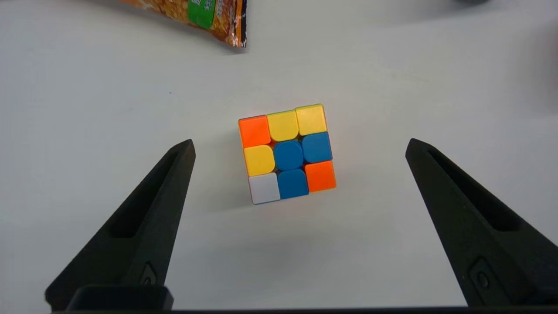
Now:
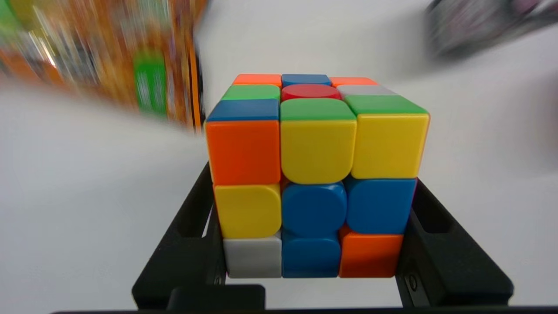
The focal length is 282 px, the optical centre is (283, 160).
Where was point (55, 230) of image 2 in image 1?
[78, 141]
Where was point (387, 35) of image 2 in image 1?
out of view
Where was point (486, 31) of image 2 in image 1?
out of view
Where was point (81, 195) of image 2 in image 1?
[110, 106]
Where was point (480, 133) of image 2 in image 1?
[495, 72]
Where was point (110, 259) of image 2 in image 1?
[132, 175]
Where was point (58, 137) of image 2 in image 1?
[93, 47]
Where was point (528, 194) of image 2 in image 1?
[539, 132]
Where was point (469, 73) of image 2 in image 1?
[486, 16]
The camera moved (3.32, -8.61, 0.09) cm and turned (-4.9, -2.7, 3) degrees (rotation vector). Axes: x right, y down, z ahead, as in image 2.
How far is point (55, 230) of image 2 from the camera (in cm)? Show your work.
Match in image 1: (78, 141)
Lens distortion: small
With the camera's turn undone = (78, 141) rotated by (4.9, 2.7, -3) degrees = (95, 128)
Disparity in y = 128 - 230 = -102 px
Pixels from centre = 128 - 160 = -32 px
Depth = (focal length * move down - pixels from centre * move ahead) / disparity = (282 * (-8.61) - (-32) * 0.09) / (-102) = (-2428.02 - (-2.88)) / (-102) = -2425.14 / (-102) = 23.8 cm
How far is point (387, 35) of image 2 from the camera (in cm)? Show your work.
Match in image 1: out of view, so can't triangulate
Depth by eye ~ 22.2 cm
